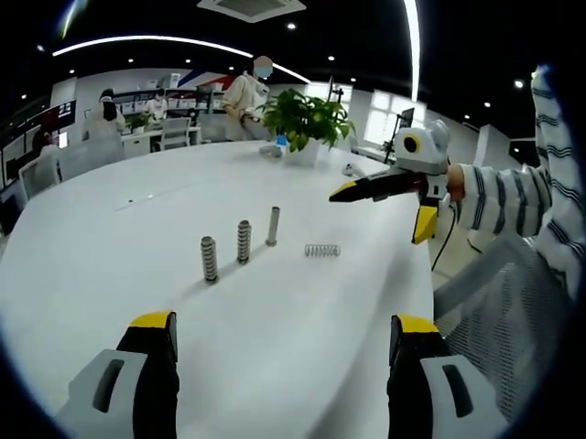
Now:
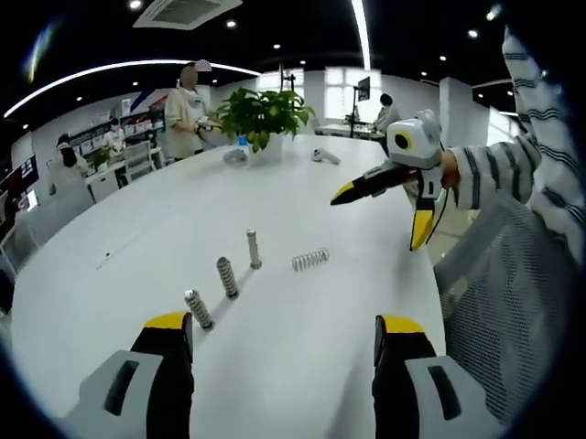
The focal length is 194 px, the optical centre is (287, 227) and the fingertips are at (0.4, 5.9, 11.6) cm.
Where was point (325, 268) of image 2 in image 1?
[335, 262]
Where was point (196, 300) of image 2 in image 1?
[211, 247]
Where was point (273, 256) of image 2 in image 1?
[288, 240]
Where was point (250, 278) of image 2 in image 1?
[263, 252]
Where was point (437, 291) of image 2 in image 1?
[432, 309]
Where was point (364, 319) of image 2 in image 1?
[366, 319]
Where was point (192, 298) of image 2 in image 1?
[208, 244]
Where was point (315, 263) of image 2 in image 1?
[326, 255]
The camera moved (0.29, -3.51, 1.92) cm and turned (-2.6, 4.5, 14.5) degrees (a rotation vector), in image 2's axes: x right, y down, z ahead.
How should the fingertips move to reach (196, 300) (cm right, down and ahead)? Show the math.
Match in image 1: (211, 247)
Lens distortion: too large to triangulate
Estimated depth ≈ 15.7 cm
Right of the camera ≈ -8.5 cm
Down from the camera ≈ 6.8 cm
Offset = (right, down, depth) - fingertips = (-8.5, 6.8, 15.7) - (0.4, 5.9, 11.6) = (-8.9, 0.9, 4.1) cm
Between the fingers? no
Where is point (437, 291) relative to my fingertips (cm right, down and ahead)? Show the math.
Match in image 1: (432, 309)
Lens distortion: too large to triangulate
Estimated depth ≈ 20.2 cm
Right of the camera ≈ 21.1 cm
Down from the camera ≈ 9.1 cm
Offset = (right, down, depth) - fingertips = (21.1, 9.1, 20.2) - (0.4, 5.9, 11.6) = (20.7, 3.2, 8.6) cm
Between the fingers? no
